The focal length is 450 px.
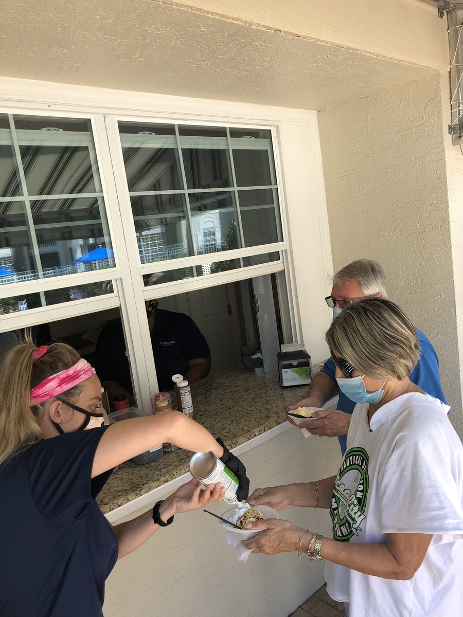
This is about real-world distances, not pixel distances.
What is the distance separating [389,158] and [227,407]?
1.54 m

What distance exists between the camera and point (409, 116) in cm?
225

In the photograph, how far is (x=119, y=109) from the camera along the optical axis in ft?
5.86

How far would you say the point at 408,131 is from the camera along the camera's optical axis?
7.43 ft

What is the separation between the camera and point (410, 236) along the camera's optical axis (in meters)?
2.36

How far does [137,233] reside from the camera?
6.26 feet

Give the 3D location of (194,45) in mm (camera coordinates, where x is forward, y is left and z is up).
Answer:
(1427, 116, 833)

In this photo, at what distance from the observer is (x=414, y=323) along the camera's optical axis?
2418mm

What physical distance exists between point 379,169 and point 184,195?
1.10m

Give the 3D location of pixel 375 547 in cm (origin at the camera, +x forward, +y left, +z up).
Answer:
(111, -36, -59)

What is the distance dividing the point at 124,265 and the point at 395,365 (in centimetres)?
116

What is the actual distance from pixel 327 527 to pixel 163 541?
113 cm

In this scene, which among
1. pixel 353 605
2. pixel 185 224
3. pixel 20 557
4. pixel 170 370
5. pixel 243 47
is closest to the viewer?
pixel 20 557

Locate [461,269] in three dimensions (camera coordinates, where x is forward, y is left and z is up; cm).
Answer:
(229, -117, 20)

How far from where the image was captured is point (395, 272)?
2.45 meters

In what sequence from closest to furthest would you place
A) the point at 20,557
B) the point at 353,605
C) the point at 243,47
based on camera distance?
the point at 20,557, the point at 353,605, the point at 243,47

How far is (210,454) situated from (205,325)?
3.37 meters

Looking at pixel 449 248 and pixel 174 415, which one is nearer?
pixel 174 415

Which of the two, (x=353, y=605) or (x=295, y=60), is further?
(x=295, y=60)

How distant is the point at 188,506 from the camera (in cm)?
130

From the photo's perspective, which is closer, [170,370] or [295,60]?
[295,60]

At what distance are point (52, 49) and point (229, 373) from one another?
195cm

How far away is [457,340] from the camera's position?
2.26 meters
